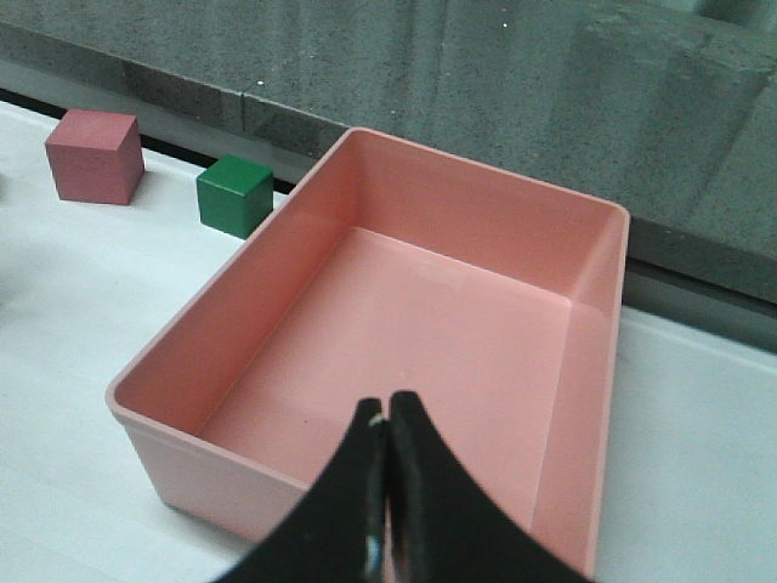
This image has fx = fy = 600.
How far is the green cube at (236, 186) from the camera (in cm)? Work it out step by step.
Physical span: about 6.6 cm
Edge pixels: (222, 231), (245, 160)
Apparent span = sqrt((245 - 222)^2 + (231 - 160)^2) = 75 px
Depth = focal length * physical span / apparent span = 600 * 6.6 / 75 = 52.8 cm
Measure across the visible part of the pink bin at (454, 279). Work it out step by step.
Physical span: about 25.2 cm
Edge pixels: (173, 320), (612, 365)
Apparent span = sqrt((612 - 173)^2 + (365 - 320)^2) = 441 px
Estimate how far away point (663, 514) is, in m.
0.39
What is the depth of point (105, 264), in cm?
49.2
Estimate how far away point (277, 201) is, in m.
0.58
